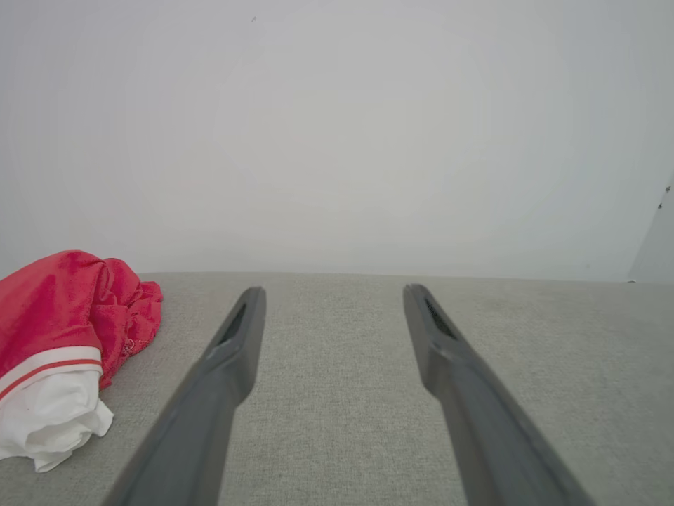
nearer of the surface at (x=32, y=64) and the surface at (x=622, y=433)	The surface at (x=622, y=433).
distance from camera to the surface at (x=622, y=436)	0.256 metres.
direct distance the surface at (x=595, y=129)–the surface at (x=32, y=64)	0.924 metres.
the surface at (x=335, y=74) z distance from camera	0.526 metres.
